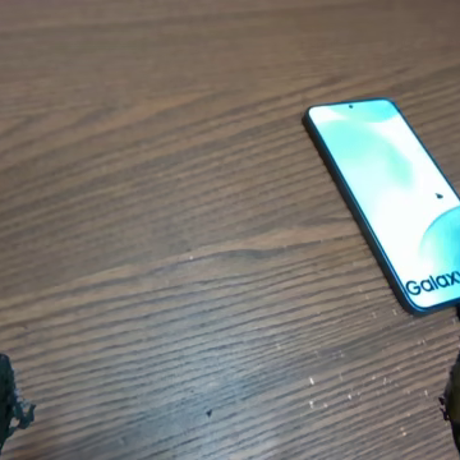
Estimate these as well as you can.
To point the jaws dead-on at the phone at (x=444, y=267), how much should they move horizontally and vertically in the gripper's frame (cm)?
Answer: Move 13.0 cm right and 5.2 cm down.
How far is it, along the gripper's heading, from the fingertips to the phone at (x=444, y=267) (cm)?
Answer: Something like 13.5 cm.
